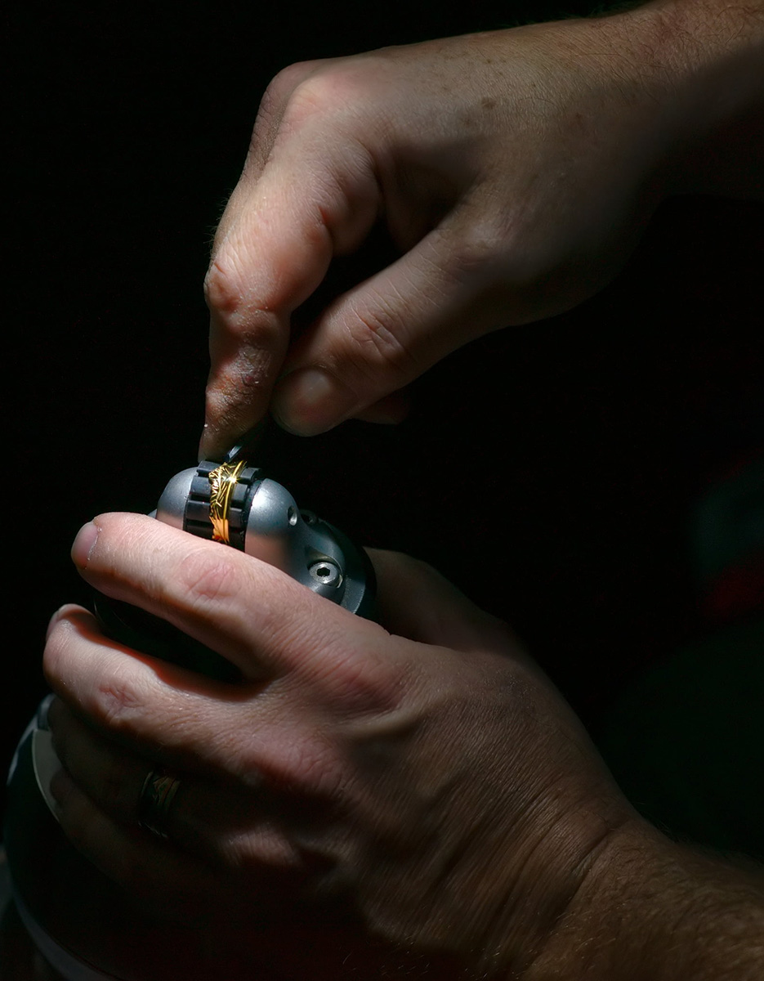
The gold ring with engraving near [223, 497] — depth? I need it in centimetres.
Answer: Approximately 32.6 centimetres.
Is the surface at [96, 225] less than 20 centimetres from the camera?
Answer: No.
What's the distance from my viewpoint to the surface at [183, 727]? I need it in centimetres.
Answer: Approximately 31.3 centimetres.
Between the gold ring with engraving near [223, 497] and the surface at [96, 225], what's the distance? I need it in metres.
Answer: Approximately 0.134 metres.
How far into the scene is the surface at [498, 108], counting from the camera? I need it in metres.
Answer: Approximately 0.352 metres.
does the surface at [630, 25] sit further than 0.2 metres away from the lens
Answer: Yes.
